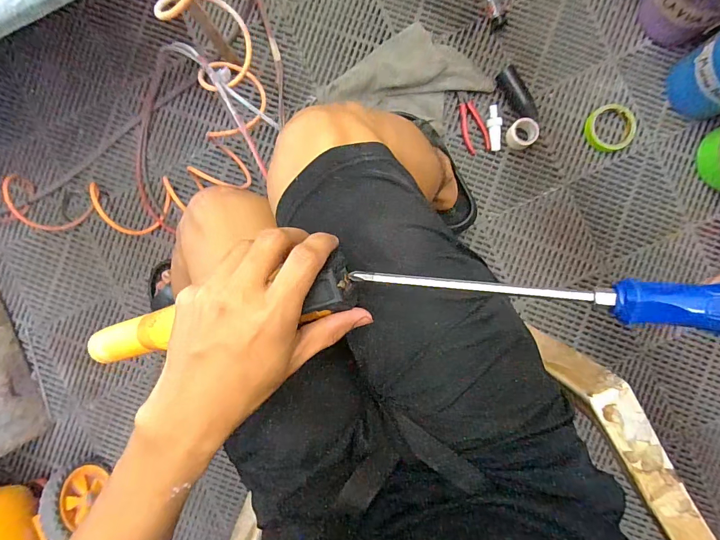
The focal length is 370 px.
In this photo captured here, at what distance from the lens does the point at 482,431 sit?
33.7 centimetres

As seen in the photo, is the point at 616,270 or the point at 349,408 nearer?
the point at 349,408

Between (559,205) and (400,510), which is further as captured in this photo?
(559,205)

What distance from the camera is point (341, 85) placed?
734mm

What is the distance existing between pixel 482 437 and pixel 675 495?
0.627 feet

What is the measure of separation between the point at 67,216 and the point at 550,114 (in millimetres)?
1065

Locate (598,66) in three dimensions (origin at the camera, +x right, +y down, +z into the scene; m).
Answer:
(0.508, -0.435, 0.796)

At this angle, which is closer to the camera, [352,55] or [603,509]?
[603,509]

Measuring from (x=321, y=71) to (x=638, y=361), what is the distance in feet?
3.01

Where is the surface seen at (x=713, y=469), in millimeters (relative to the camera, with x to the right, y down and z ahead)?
(753, 426, 796)

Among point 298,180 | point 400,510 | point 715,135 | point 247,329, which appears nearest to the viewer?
point 247,329

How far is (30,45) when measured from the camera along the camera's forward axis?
76.7 centimetres

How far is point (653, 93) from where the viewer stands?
0.79 metres

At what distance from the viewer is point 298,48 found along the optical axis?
0.81m

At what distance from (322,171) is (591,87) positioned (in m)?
0.80

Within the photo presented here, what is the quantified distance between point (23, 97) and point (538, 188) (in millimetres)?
1115

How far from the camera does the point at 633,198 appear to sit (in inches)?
31.34

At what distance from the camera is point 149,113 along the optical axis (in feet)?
2.65

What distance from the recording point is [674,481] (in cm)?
34.5

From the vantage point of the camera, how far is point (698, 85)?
0.72 m

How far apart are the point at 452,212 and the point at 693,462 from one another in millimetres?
751

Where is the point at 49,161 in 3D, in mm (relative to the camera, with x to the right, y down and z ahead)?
(-678, -237, 815)

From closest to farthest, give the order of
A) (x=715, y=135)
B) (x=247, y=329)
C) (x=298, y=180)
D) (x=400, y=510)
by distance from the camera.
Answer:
(x=247, y=329)
(x=298, y=180)
(x=400, y=510)
(x=715, y=135)
